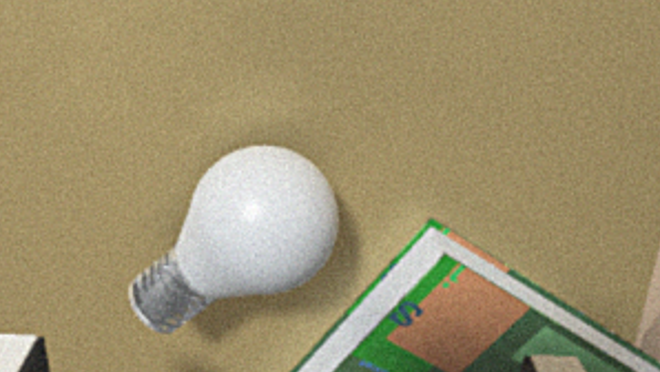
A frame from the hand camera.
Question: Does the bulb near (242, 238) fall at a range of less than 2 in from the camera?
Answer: No.

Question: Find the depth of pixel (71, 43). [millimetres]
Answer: 146 mm.

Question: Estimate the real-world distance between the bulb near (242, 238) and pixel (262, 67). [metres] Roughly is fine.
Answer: 0.04 m.

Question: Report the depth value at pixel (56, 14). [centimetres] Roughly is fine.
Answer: 14 cm.

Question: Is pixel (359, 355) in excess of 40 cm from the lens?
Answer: No.

